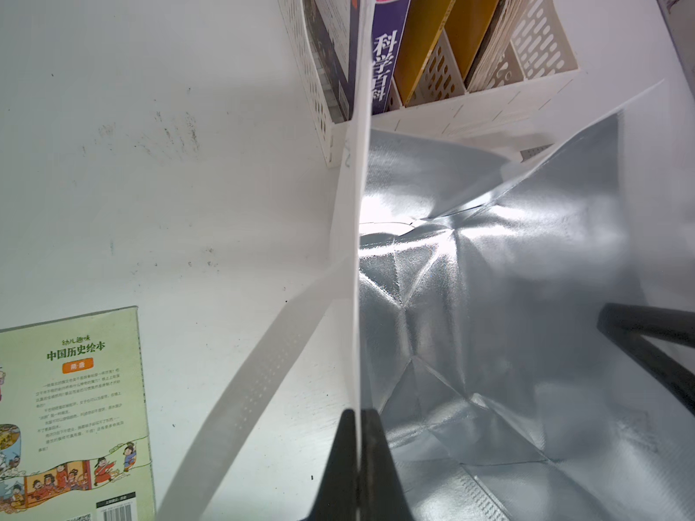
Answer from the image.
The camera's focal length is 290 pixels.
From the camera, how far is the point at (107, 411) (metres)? around 0.326 m
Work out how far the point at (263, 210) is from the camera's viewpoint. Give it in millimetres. around 372 mm
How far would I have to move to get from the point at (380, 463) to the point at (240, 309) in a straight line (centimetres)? around 31.4 cm
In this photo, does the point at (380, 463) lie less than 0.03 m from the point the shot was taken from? nope
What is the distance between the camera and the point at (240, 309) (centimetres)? around 35.4 cm
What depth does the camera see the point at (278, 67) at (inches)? around 15.8 in
